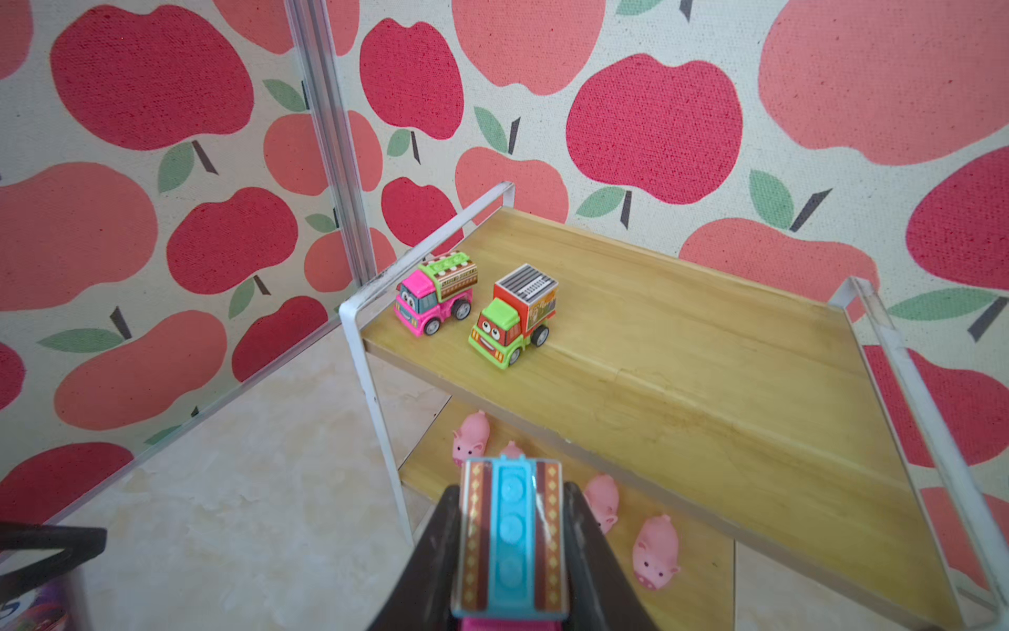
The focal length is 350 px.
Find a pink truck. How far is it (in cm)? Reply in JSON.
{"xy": [436, 290], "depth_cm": 20.7}
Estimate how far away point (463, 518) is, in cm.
7.9
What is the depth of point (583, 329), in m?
0.233
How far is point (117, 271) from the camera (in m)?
0.437
